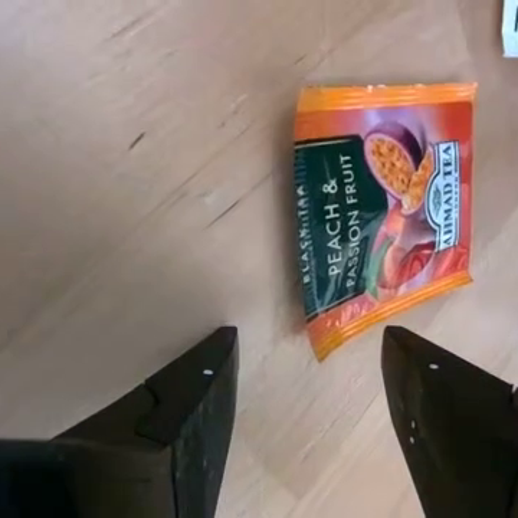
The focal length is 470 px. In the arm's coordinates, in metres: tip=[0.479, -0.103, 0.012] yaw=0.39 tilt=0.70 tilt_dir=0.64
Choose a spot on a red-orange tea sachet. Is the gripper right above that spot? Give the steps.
Red-orange tea sachet: pixel (382, 202)
Where the gripper would land: (269, 334)
Gap right in the image ≈ 0.029 m
Gap up in the image ≈ 0.033 m
Image right, in the arm's axes = (cos(yaw), sin(yaw)) = (cos(0.39), sin(0.39)) = (0.925, 0.380)
Image up, in the arm's axes = (-sin(yaw), cos(yaw)) = (-0.380, 0.925)
Move = gap right × image right + gap up × image up = 0.029 × (0.925, 0.380) + 0.033 × (-0.380, 0.925) = (0.014, 0.042) m
New position = tip + move = (0.479, -0.103) + (0.014, 0.042) = (0.493, -0.061) m
Distance to move = √(0.014² + 0.042²) = 0.044 m
Lined up (within 0.02 m)? 0.044 ≥ 0.02, so no
